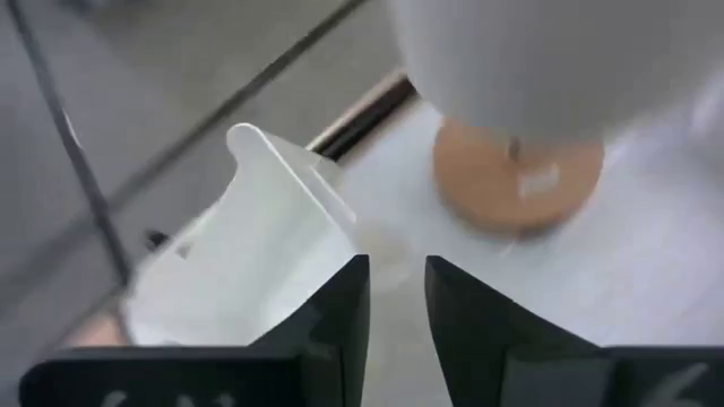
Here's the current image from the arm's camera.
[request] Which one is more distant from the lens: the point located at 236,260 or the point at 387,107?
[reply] point at 387,107
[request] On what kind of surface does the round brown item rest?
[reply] A pale, whitish surface
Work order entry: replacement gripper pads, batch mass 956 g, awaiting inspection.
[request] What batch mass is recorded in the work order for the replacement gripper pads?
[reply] The recorded batch mass is 956 g.
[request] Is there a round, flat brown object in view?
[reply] Yes, a round, flat brown object is in view.
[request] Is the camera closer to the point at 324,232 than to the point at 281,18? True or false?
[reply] True.
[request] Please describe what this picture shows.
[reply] A blurry, tilted view shows dark gripper fingers in front of a curved white object, with a round brown disc on a pale surface, part of another white object above it, and a grey tiled area to the left.
